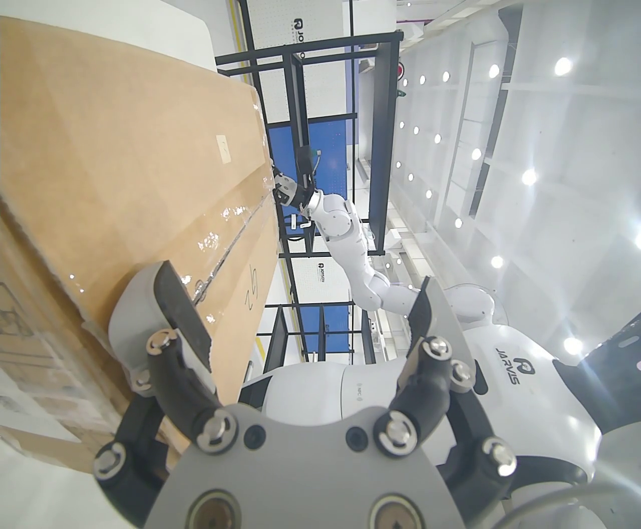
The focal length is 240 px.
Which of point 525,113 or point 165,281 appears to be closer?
point 165,281

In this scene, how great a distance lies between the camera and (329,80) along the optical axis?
2440 mm

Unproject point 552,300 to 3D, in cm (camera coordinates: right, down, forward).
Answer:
(345.2, 44.1, 314.4)

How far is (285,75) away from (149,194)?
0.893 m

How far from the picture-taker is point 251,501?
46 millimetres

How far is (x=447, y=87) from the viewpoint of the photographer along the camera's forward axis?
4.442m

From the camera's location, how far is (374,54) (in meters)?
0.917

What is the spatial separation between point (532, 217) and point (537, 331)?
5.580 feet

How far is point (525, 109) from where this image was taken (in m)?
3.219

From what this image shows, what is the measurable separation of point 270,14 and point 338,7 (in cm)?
64.4

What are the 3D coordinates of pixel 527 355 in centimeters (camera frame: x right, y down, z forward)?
(40.0, 15.7, 41.0)

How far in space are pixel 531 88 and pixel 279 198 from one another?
475.2 centimetres

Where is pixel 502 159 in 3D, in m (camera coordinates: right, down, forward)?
(3.187, -1.778, 3.718)

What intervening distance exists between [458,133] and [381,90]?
4870mm

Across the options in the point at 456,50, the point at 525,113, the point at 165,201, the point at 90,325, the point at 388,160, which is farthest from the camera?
the point at 456,50

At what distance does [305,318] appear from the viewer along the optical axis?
11.766 feet

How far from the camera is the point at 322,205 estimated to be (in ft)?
1.955

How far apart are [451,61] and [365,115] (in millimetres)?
3069

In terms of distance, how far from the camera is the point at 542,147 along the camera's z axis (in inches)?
121.62

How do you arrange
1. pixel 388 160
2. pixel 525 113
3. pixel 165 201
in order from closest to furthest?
pixel 165 201
pixel 388 160
pixel 525 113

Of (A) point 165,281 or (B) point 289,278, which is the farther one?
(B) point 289,278

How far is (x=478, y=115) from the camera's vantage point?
12.985 feet
